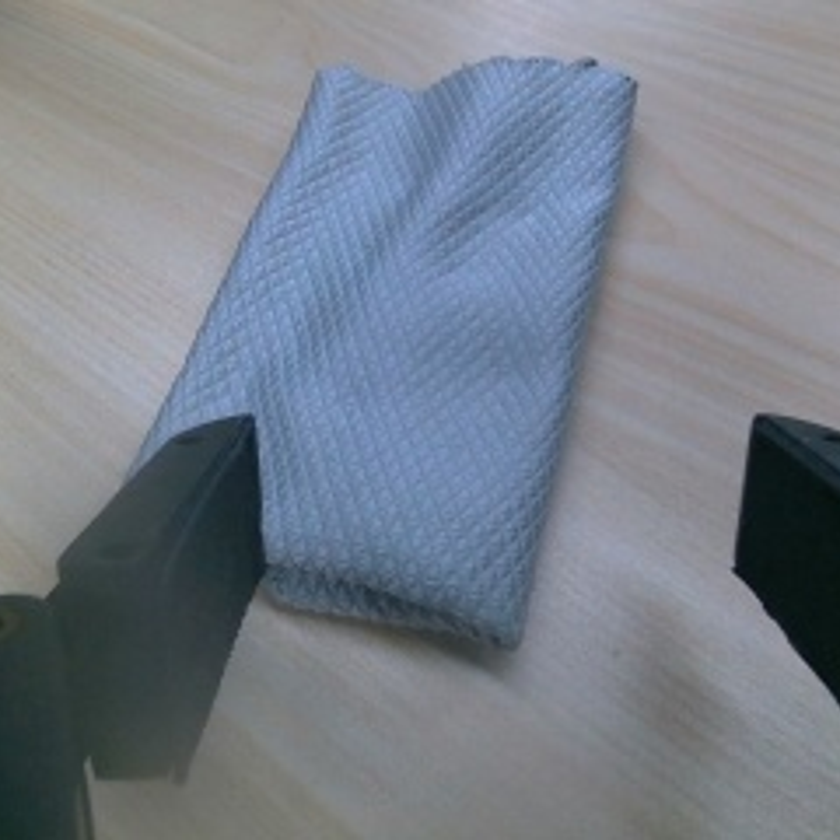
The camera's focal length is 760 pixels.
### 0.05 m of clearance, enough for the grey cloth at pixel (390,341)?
no

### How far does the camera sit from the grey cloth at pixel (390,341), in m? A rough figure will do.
The camera is 0.14 m from the grey cloth at pixel (390,341).

